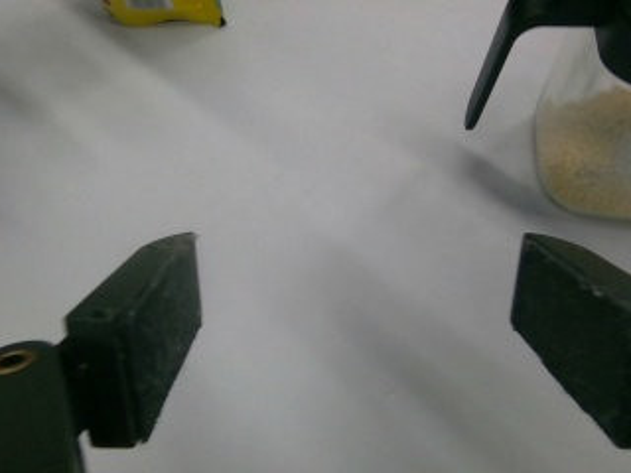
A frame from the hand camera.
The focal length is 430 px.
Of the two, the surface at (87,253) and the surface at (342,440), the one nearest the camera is the surface at (342,440).
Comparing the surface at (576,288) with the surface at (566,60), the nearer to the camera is the surface at (576,288).
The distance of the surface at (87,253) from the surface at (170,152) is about 0.065 meters.
